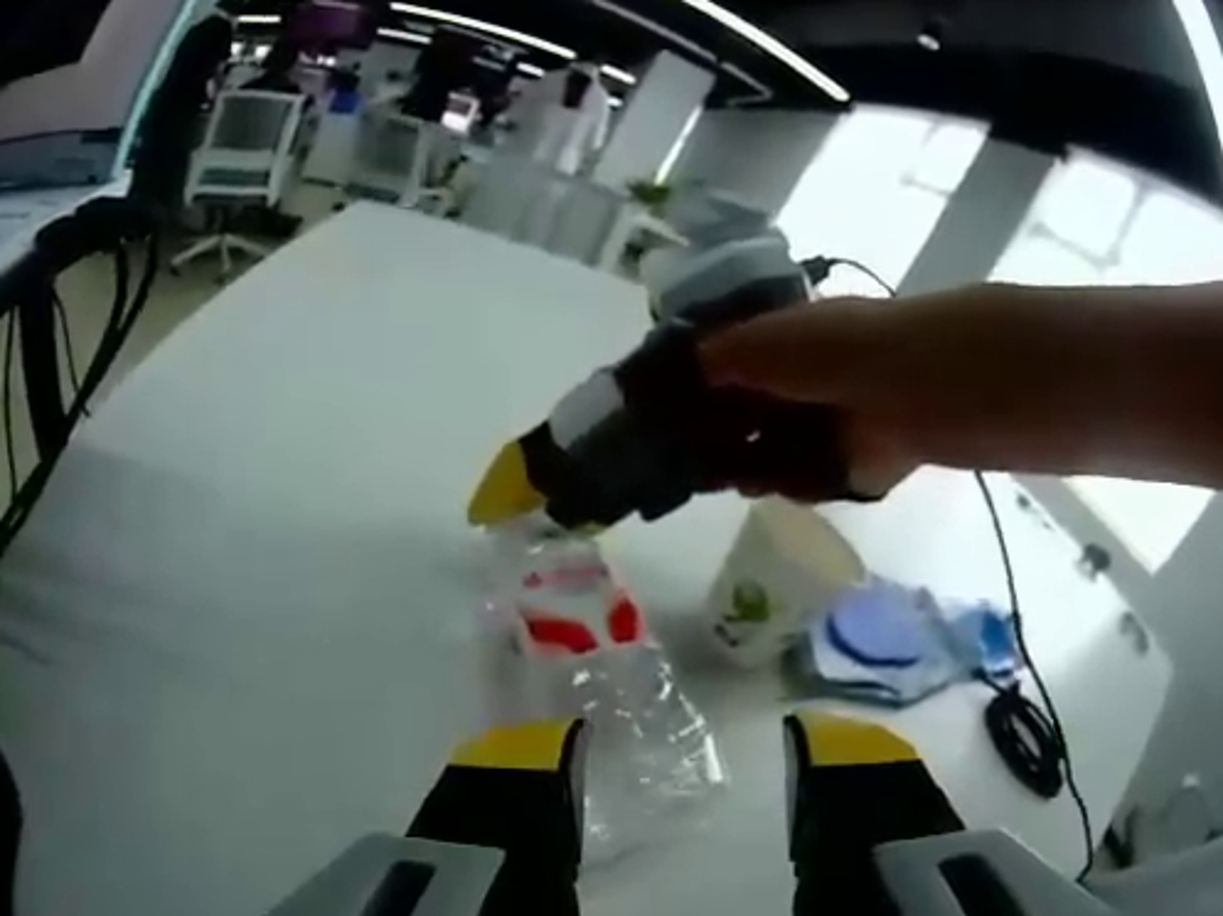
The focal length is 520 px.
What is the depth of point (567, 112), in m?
2.000
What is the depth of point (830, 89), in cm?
332.5
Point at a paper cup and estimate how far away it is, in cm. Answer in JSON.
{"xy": [793, 567], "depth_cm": 24.3}
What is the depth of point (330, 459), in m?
0.254
